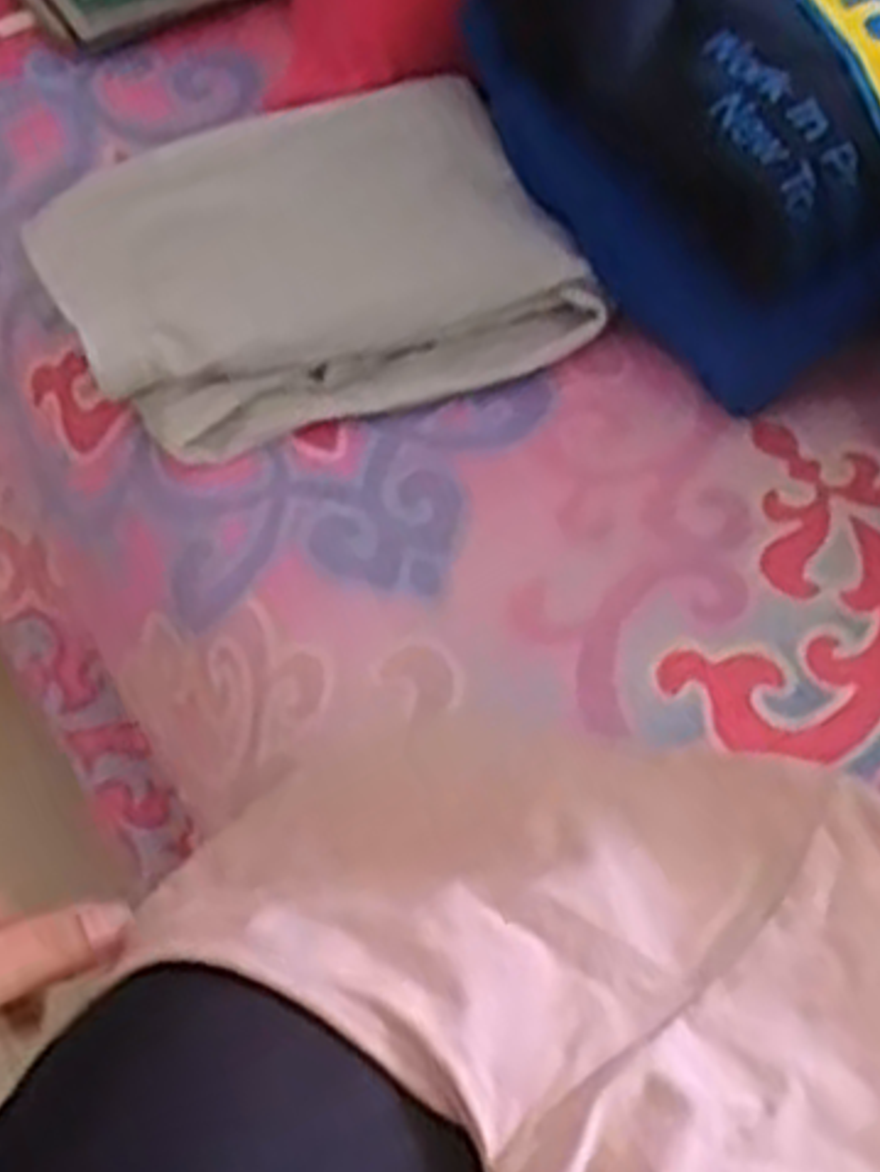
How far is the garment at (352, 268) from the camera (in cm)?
71.1
